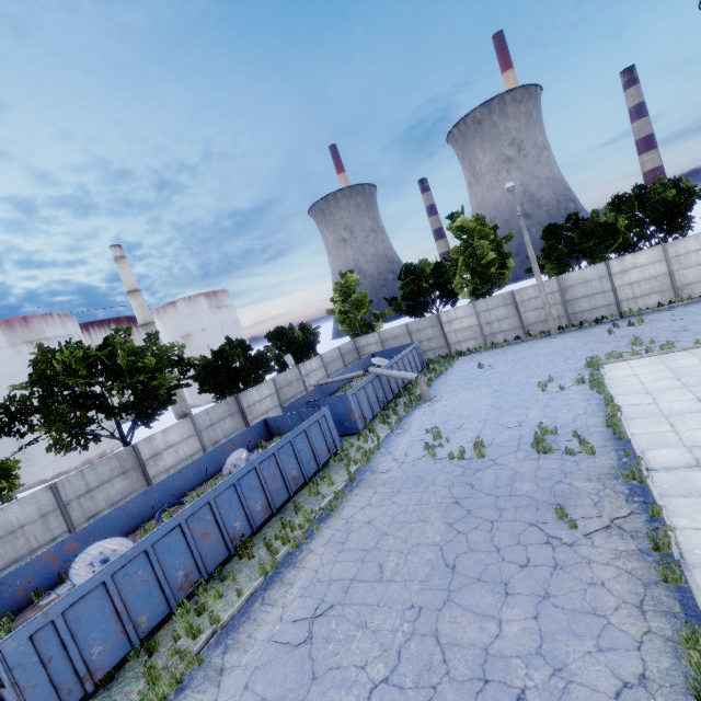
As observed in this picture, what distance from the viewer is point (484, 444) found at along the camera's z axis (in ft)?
40.2

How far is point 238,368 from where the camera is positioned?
73.8ft

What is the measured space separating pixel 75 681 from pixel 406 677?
703 cm

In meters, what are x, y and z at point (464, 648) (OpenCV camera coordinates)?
(1.93, 5.04, 5.92)

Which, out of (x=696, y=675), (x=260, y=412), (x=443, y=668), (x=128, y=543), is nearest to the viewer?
(x=696, y=675)

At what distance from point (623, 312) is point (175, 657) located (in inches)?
1105

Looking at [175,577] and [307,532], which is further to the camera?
[307,532]

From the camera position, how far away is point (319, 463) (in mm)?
14977

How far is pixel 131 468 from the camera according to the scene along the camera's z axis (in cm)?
1530

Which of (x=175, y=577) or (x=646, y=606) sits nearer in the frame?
(x=646, y=606)

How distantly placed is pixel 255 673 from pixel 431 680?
3495mm

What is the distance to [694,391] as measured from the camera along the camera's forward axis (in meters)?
11.2

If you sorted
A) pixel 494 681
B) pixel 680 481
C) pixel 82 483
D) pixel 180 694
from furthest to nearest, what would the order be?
pixel 82 483
pixel 680 481
pixel 180 694
pixel 494 681

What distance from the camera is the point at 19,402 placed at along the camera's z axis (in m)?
16.6

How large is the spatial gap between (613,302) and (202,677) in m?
27.9

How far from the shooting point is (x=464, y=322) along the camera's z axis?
92.4ft

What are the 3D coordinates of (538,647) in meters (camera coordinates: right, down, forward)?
(2.98, 4.71, 5.55)

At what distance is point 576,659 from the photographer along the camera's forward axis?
5.22 meters

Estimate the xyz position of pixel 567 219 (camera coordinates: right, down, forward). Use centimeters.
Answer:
(1725, -1039, 2781)

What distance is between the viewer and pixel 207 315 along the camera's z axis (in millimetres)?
56469

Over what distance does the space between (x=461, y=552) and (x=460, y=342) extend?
2233 cm

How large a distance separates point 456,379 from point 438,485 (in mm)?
11815

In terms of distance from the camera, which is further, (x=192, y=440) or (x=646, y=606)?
(x=192, y=440)
